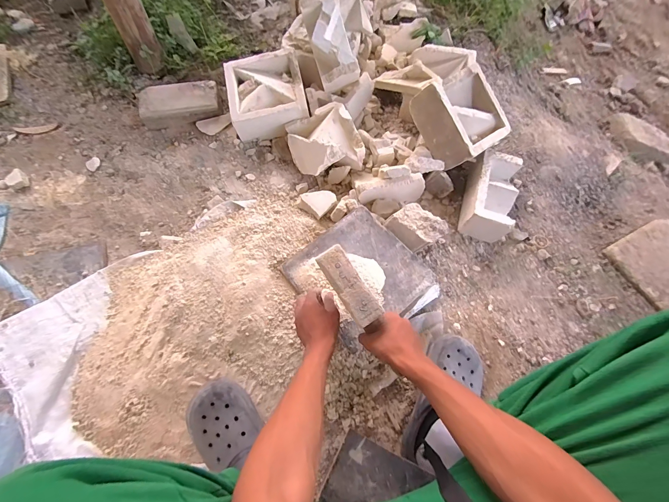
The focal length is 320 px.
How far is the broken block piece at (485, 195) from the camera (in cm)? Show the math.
Edge pixels: (502, 152), (482, 241)
Physical span ≈ 23.0 cm
Span in pixels = √((502 − 482)² + (241 − 152)²) = 91 px
Distance from the camera = focal length × physical span ÷ span in pixels = 320 × 23.0 ÷ 91 = 80.9 cm
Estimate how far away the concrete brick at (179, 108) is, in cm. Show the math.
Edge pixels: (138, 110), (221, 100)
Physical span ≈ 23.5 cm
Span in pixels = √((221 − 138)² + (110 − 100)²) = 84 px
Distance from the camera = focal length × physical span ÷ span in pixels = 320 × 23.5 ÷ 84 = 89.5 cm
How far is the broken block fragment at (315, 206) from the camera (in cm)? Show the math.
Edge pixels: (297, 204), (336, 204)
Physical span ≈ 9.4 cm
Span in pixels = 336 − 297 = 39 px
Distance from the camera = focal length × physical span ÷ span in pixels = 320 × 9.4 ÷ 39 = 77.1 cm
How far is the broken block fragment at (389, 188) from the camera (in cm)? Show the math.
Edge pixels: (356, 192), (424, 186)
Physical span ≈ 17.5 cm
Span in pixels = √((424 − 356)² + (192 − 186)²) = 68 px
Distance from the camera = focal length × physical span ÷ span in pixels = 320 × 17.5 ÷ 68 = 82.4 cm
